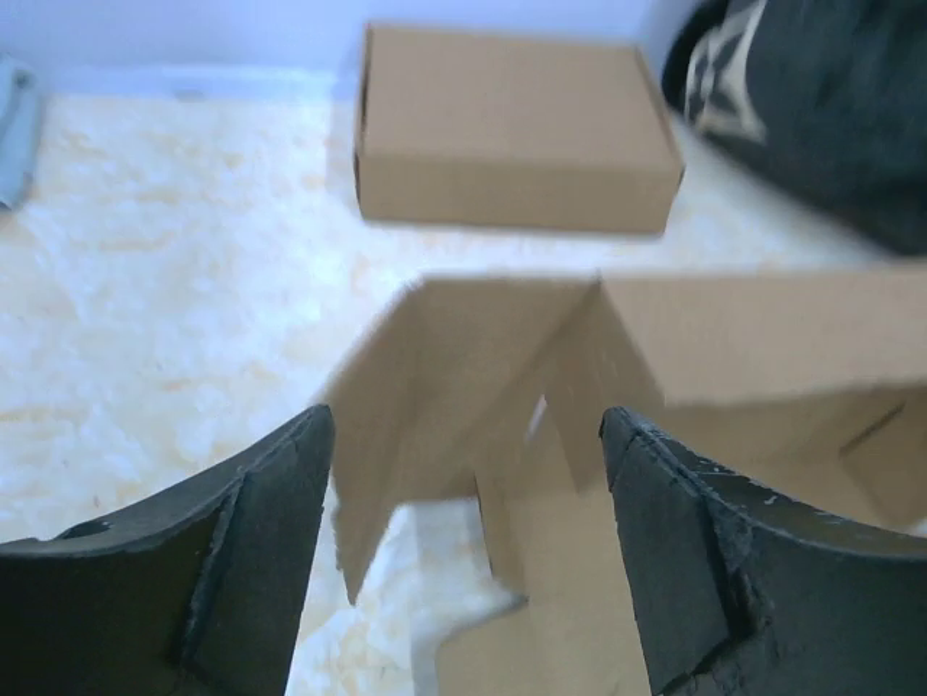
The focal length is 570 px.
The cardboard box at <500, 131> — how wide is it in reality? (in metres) 0.261 metres
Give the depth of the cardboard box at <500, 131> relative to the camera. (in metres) 0.450 metres
